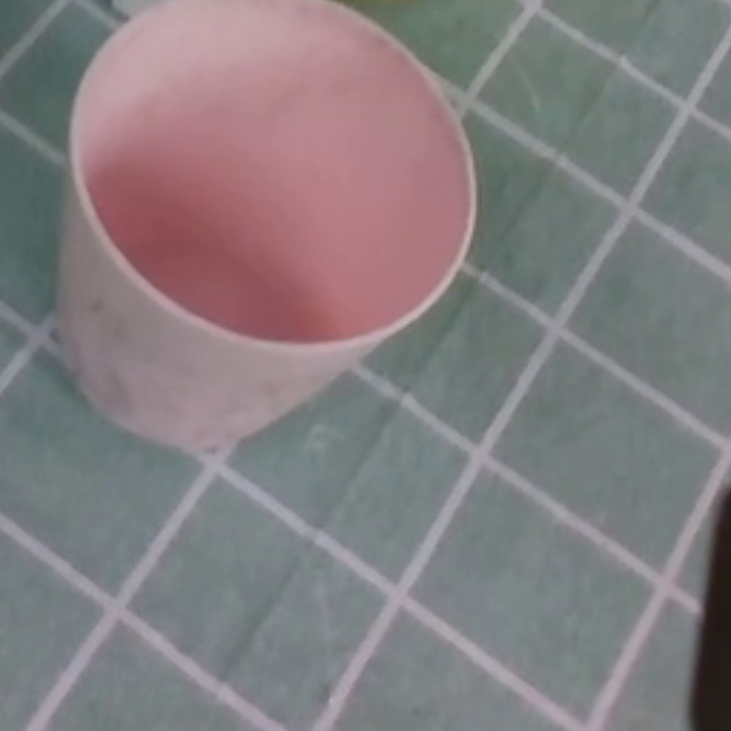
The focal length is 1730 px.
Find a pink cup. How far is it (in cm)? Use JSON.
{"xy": [270, 210], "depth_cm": 39.8}
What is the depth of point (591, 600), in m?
0.398
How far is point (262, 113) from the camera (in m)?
0.376
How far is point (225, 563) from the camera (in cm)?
38.3
